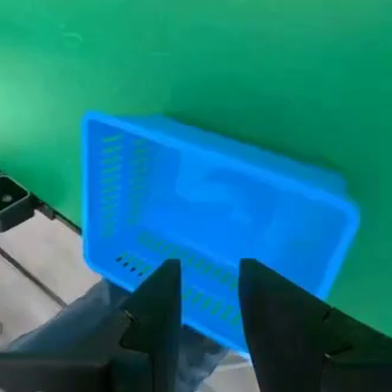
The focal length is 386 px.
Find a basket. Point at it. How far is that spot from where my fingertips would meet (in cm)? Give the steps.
Where the fingertips would meet: at (208, 273), depth ~ 10.9 cm
Basket: at (219, 224), depth ~ 26.8 cm
Ahead = object depth - fingertip depth = 26.8 - 10.9 = 15.9 cm
Right of the fingertips ~ 2.3 cm
Down from the fingertips ~ -0.7 cm
Total distance = sqrt(ahead**2 + right**2 + down**2) = sqrt(15.9**2 + 2.3**2 + (-0.7)**2) = 16.1 cm
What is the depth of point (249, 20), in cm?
20.4
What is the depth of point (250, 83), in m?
0.219
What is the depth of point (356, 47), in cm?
18.2
